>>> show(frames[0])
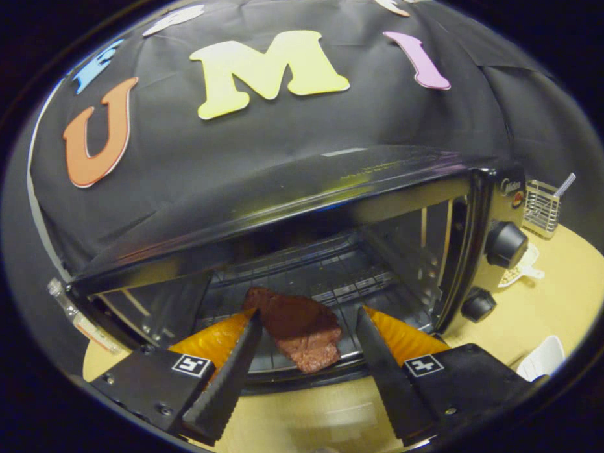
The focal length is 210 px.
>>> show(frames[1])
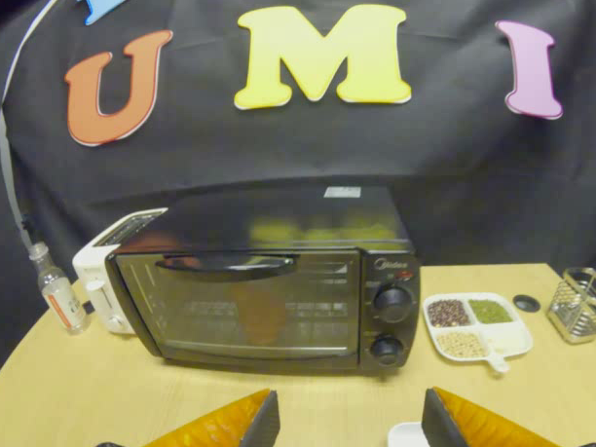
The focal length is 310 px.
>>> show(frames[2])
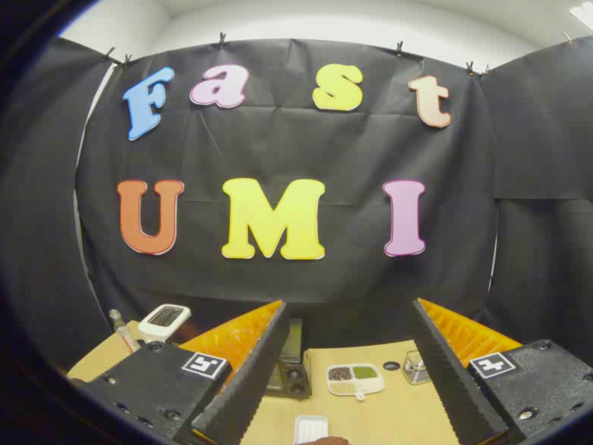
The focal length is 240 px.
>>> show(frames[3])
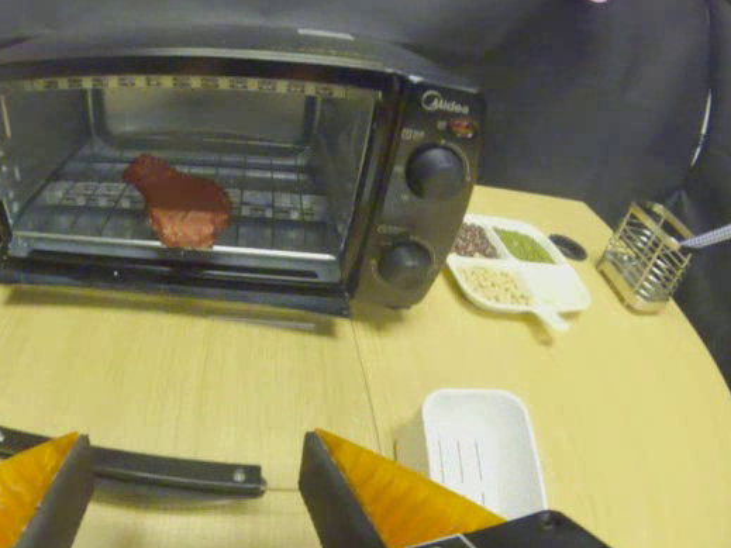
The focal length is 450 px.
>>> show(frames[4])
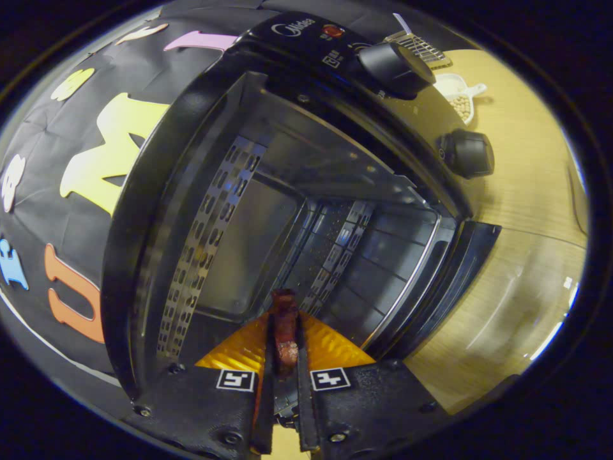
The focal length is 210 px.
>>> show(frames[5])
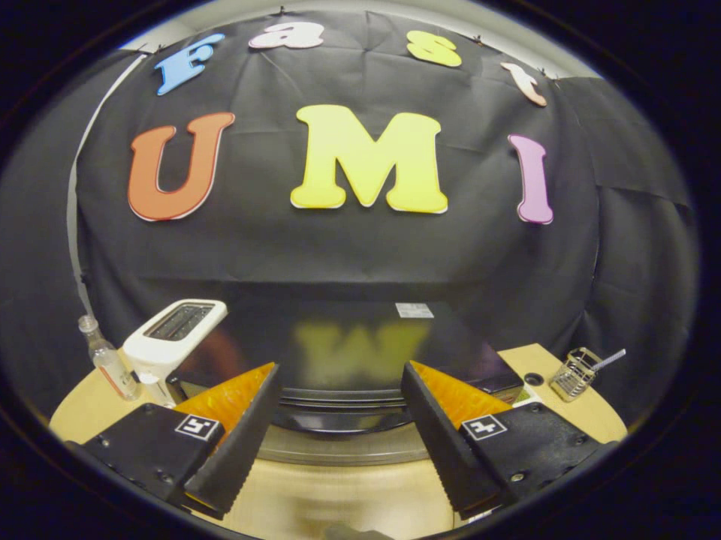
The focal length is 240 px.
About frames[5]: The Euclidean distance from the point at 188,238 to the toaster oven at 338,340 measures 0.442 metres.
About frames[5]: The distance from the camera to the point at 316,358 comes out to 0.216 metres.
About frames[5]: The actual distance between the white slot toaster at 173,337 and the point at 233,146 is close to 0.470 metres.
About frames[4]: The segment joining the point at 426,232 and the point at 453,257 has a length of 0.029 metres.
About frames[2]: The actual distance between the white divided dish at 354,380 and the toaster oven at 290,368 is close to 0.267 metres.
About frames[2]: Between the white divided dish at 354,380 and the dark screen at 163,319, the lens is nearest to the white divided dish.
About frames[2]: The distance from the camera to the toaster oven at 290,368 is 0.428 metres.
